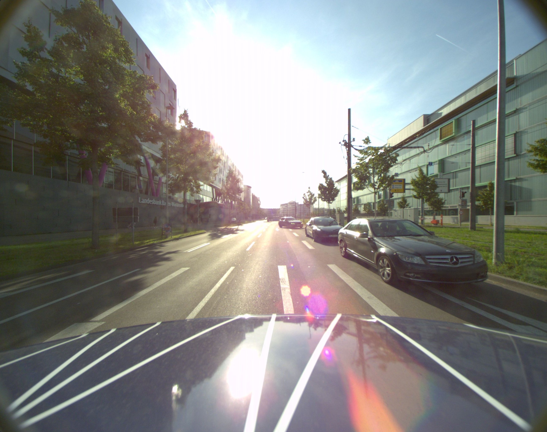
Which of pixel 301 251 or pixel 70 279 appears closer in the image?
pixel 70 279

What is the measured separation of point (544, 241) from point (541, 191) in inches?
1151

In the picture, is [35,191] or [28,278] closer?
[28,278]

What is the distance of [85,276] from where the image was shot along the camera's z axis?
19.5 feet

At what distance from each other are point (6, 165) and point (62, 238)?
26.0 feet

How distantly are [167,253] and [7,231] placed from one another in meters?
15.2

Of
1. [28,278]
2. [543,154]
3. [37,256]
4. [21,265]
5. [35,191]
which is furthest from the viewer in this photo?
[35,191]

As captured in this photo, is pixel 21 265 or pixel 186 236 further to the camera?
pixel 186 236

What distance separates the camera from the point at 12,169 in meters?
15.9

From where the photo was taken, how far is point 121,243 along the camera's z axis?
42.3 feet

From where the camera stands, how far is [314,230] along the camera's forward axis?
11.0m

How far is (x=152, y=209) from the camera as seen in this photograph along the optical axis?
101ft

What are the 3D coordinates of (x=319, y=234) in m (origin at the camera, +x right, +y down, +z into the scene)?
(2.54, 0.93, 10.76)

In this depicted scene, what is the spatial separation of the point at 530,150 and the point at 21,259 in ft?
86.6

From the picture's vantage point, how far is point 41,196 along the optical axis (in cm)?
1632

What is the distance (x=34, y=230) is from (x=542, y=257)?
100 ft

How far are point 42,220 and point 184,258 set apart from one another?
17962mm

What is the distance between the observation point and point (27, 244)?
457 inches

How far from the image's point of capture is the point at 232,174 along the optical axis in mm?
39209

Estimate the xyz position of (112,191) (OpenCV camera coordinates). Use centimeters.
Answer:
(-1972, -325, 2331)

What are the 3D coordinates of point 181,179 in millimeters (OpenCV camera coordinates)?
(-9654, -4047, 19926)

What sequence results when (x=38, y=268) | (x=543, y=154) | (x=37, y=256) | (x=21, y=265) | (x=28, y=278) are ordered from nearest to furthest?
(x=28, y=278) → (x=38, y=268) → (x=21, y=265) → (x=37, y=256) → (x=543, y=154)

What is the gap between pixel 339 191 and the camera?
21.5 metres
